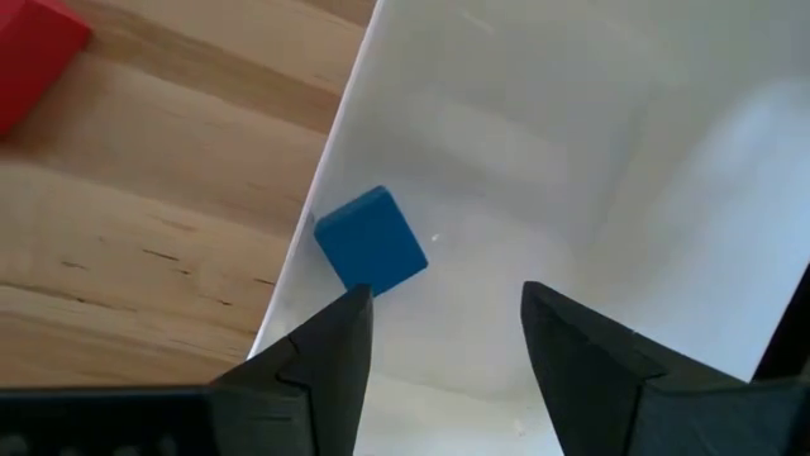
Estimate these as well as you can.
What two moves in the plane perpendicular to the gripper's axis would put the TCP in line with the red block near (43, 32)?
left by 12.4 cm and up by 6.8 cm
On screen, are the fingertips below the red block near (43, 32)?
yes
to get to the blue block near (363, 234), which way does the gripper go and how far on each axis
left by 2.8 cm, up by 0.3 cm and forward by 3.9 cm
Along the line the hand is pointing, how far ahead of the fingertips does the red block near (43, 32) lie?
4.2 cm
